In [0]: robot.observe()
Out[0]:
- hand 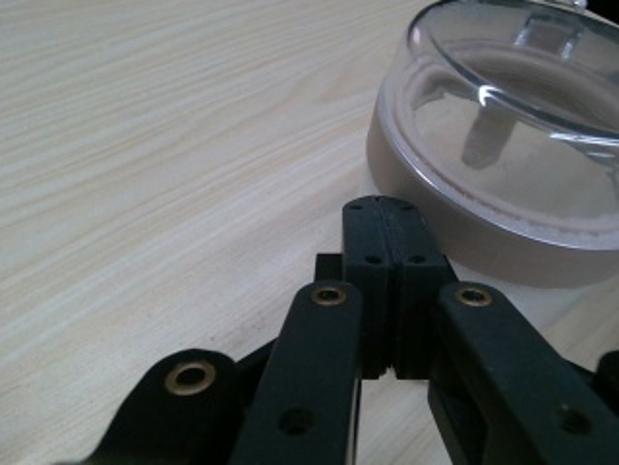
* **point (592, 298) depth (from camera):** 18.0 centimetres.
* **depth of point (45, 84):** 24.8 centimetres.
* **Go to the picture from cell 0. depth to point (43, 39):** 27.5 centimetres.
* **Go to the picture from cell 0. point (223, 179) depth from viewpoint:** 21.2 centimetres.
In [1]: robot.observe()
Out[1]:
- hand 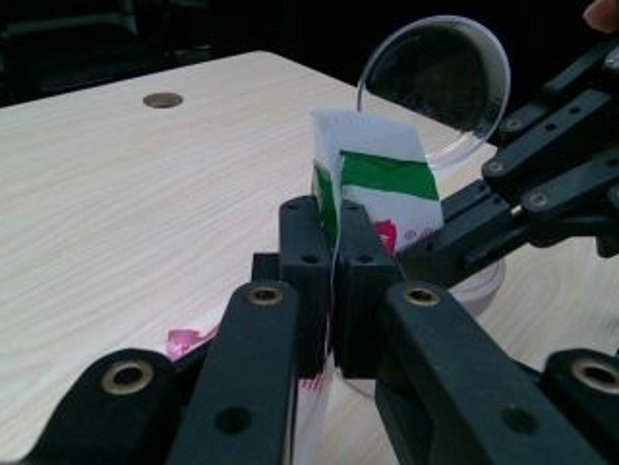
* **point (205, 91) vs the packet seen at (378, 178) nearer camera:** The packet seen at (378, 178).
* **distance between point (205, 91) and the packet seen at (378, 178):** 48.1 centimetres.
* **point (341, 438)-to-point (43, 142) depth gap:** 18.8 centimetres.
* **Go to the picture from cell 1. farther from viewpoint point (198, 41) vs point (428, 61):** Point (198, 41).
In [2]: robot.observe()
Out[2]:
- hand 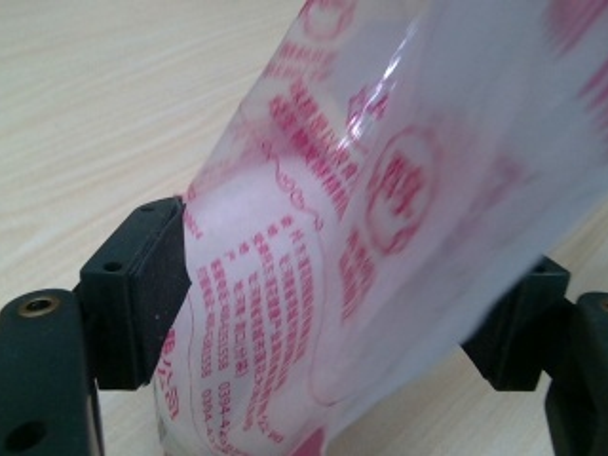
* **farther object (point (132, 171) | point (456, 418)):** Point (132, 171).
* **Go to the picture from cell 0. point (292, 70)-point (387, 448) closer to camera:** Point (387, 448).
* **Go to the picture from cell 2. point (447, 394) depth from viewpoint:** 16.7 centimetres.
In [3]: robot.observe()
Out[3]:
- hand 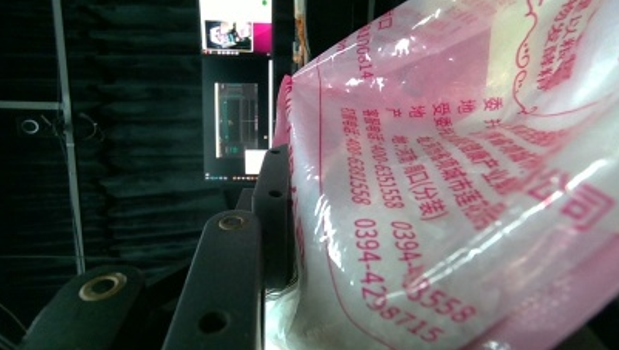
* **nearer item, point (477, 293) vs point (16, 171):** Point (477, 293).
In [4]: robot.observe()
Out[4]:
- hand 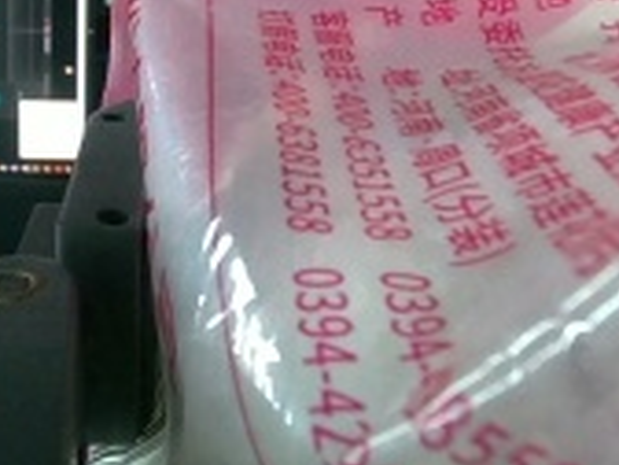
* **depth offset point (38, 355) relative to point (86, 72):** -180.1 centimetres.
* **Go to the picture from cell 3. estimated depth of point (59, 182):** 225.8 centimetres.
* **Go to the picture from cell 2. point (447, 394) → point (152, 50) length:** 31.8 centimetres.
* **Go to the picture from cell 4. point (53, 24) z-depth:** 182.7 centimetres.
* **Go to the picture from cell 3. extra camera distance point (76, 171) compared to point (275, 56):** 33.0 centimetres.
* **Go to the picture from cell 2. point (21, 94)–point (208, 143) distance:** 13.9 centimetres.
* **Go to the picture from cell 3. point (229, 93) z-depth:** 192.5 centimetres.
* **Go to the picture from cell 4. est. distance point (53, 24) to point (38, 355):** 192.6 centimetres.
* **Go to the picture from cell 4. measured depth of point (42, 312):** 7.2 centimetres.
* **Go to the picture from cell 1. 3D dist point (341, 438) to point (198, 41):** 217.7 centimetres.
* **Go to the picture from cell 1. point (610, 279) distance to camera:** 35.5 centimetres.
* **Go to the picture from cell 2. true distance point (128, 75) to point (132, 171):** 11.0 centimetres.
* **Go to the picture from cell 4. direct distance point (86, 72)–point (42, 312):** 191.0 centimetres.
